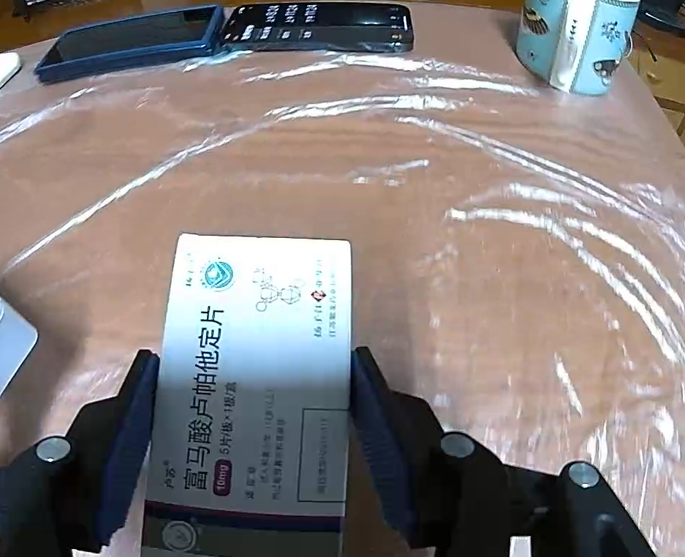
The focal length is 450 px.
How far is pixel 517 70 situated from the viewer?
0.929 ft

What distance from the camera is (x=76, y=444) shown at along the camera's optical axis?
2.81 inches

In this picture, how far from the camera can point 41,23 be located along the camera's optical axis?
1.034m

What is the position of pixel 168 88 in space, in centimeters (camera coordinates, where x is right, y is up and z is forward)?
(-11.6, 13.1, 27.3)

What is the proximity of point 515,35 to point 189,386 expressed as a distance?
1.153 ft

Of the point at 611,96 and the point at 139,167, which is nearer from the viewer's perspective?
the point at 139,167

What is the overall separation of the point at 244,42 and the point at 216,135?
0.096 meters

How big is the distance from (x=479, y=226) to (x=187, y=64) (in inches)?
9.05

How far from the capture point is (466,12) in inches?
12.86

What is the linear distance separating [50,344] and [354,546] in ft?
0.528

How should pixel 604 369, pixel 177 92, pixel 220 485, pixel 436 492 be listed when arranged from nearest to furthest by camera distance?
pixel 436 492 < pixel 220 485 < pixel 604 369 < pixel 177 92

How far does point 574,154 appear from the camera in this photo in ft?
0.786

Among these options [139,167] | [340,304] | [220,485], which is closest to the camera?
[220,485]

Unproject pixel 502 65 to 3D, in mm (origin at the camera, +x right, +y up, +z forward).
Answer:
(122, 148, 285)

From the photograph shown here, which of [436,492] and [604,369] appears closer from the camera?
[436,492]

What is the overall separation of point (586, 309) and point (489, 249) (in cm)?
5.6

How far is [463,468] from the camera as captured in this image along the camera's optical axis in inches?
3.03

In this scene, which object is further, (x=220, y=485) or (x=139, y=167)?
(x=139, y=167)

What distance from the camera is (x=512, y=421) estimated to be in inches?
6.52

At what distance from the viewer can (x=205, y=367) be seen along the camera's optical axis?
0.361 ft

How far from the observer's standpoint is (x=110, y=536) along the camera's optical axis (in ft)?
0.208

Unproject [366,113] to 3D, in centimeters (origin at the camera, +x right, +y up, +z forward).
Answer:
(1.7, 9.7, 25.4)

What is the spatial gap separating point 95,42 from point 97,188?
0.166 meters
